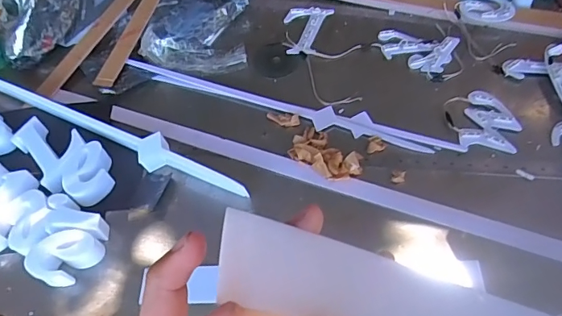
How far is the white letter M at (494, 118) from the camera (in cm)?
70.5
